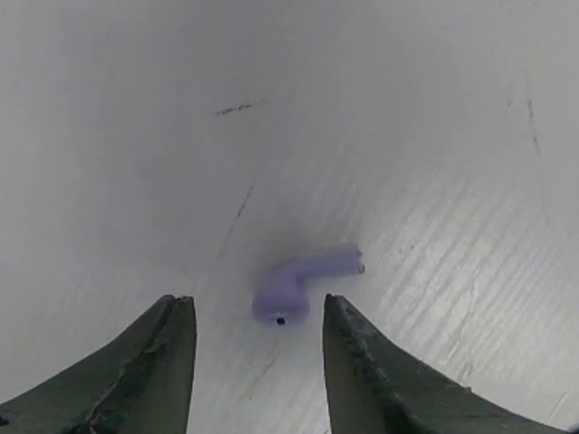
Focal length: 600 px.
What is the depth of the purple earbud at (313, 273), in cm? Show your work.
Real size ≈ 3.1 cm
Edges: (258, 318), (344, 248)
Apparent size = √((344 - 258)² + (318 - 248)²) = 111 px
Distance from the camera = focal length × real size / apparent size = 600 × 3.1 / 111 = 16.8 cm
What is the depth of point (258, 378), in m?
0.172
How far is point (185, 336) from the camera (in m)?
0.135
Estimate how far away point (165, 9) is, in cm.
14.9
